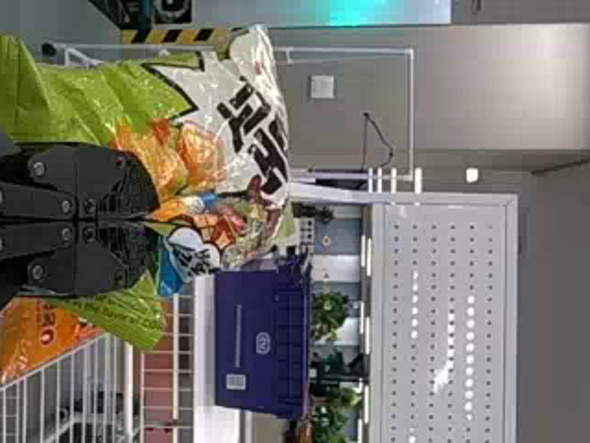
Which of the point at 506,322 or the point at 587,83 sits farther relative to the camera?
the point at 587,83

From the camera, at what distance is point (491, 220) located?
531 mm

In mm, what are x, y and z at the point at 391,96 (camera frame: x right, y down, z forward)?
(521, -672, 2151)

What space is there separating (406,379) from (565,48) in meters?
2.254

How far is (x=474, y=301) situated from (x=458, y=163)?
2.094m

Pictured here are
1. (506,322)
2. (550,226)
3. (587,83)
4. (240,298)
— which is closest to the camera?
(506,322)

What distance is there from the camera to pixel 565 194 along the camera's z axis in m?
2.462

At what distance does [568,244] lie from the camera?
7.921 ft

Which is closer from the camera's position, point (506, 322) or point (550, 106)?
point (506, 322)

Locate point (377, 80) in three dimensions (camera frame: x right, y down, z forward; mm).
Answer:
(443, -764, 2155)

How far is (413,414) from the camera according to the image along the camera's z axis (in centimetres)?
53.7

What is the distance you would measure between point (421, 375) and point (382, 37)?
6.641 ft

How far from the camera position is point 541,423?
8.836 feet

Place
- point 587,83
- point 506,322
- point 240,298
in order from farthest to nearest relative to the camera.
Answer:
point 587,83 > point 240,298 > point 506,322

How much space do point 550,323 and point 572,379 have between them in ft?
1.195

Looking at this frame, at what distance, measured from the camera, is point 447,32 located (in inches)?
82.82

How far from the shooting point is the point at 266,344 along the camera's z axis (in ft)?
4.583

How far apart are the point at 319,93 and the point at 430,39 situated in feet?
2.120

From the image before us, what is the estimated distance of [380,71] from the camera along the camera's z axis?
215.0 centimetres

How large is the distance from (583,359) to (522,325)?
73.1 cm

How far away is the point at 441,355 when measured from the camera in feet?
1.754

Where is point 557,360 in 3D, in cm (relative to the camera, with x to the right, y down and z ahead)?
(166.7, 88.4, 252.2)

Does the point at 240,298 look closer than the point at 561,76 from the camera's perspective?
Yes
